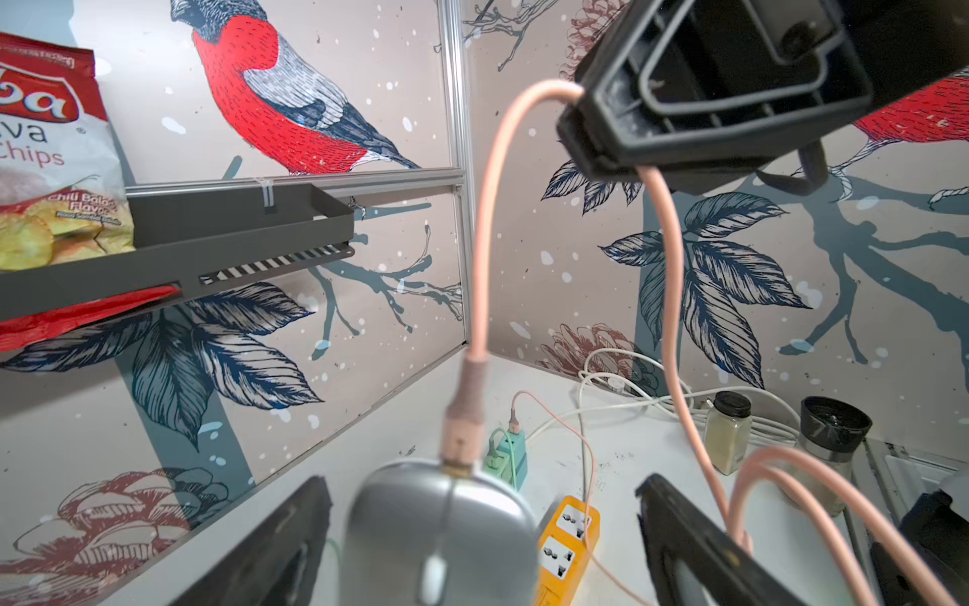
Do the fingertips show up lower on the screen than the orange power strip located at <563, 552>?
No.
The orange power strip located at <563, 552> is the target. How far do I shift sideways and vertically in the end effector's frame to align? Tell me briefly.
The gripper should go 91 millimetres right and 325 millimetres down.
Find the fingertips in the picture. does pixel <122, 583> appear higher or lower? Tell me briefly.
In the picture, pixel <122, 583> appears lower than the fingertips.
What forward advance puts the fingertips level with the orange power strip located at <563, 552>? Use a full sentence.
Counting only the direction the gripper points, the orange power strip located at <563, 552> is ahead of the jaw tips by 158 millimetres.
